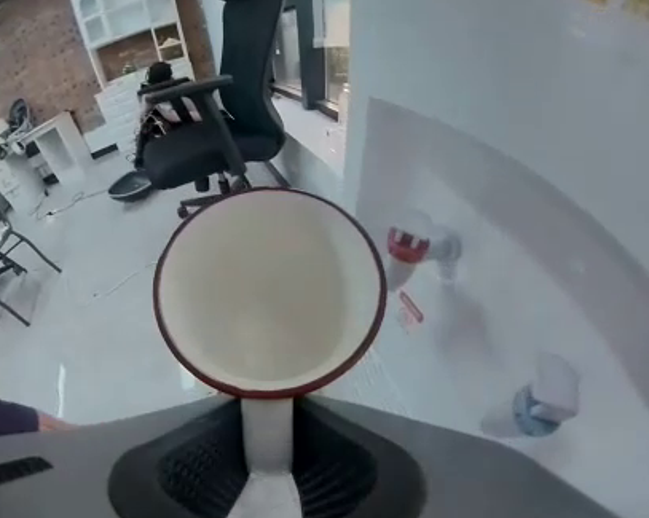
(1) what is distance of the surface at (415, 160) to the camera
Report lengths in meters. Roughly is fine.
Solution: 0.14 m
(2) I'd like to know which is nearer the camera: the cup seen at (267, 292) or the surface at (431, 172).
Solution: the cup seen at (267, 292)
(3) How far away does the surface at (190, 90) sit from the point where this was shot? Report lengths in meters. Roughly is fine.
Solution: 0.50 m
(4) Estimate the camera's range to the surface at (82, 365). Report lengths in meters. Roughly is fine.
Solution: 0.64 m
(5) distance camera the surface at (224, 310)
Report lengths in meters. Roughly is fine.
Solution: 0.09 m
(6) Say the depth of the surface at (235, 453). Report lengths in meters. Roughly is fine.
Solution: 0.07 m
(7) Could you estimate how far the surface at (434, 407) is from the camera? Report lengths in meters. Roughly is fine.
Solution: 0.21 m
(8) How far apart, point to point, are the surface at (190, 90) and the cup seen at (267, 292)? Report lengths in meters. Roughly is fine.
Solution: 0.69 m
